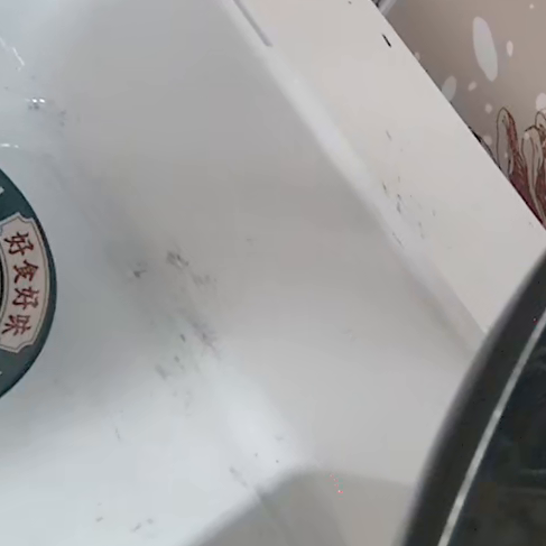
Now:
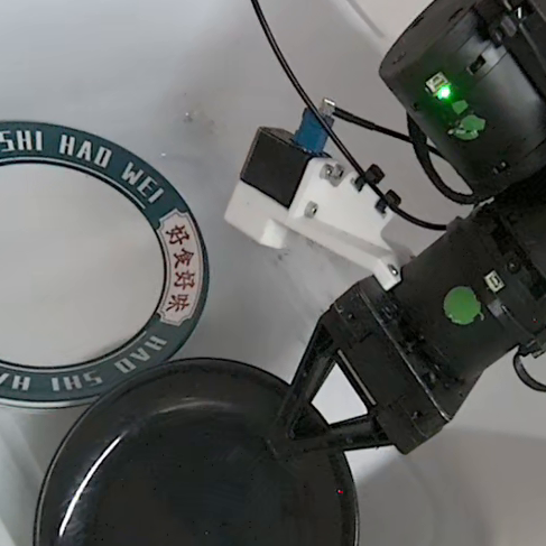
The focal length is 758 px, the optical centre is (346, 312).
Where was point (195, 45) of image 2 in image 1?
[48, 23]
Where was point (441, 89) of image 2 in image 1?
moved
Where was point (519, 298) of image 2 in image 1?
moved
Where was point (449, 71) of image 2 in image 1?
moved
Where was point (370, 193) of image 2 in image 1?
moved
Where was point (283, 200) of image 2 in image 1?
moved
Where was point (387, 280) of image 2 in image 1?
moved
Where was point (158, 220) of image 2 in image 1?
out of view
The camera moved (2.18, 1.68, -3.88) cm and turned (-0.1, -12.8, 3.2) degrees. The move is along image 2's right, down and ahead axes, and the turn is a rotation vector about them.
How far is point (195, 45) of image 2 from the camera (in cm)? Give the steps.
Match in image 1: (48, 23)
Lens distortion: small, but non-square pixels can throw off triangulation
Depth by eye ≈ 51.2 cm
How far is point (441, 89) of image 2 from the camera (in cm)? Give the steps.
Match in image 1: it moved, so can't triangulate
Depth by eye ≈ 26.4 cm
